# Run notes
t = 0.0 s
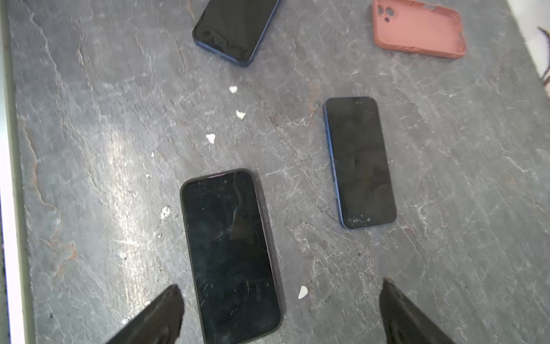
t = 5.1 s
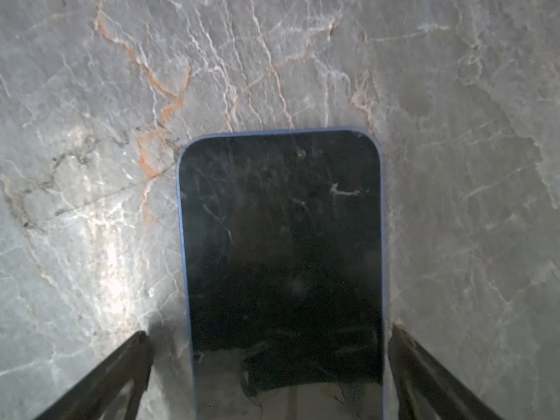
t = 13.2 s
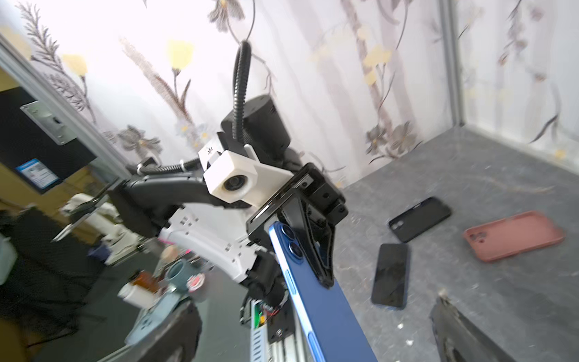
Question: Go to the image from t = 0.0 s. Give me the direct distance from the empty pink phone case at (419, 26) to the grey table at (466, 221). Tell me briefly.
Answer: roughly 26.8 cm

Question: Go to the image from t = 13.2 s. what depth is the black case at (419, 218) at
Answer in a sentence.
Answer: It's about 57.4 cm away.

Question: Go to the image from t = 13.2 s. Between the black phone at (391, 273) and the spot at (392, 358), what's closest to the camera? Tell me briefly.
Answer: The spot at (392, 358), it seems.

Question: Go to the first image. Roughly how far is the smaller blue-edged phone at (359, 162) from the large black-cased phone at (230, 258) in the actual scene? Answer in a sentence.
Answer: I get 17.4 cm.

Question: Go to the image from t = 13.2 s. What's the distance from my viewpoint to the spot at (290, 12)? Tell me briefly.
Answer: Looks like 61.8 cm.

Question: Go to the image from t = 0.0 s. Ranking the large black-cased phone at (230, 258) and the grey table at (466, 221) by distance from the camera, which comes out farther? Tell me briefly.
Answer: Looks like the grey table.

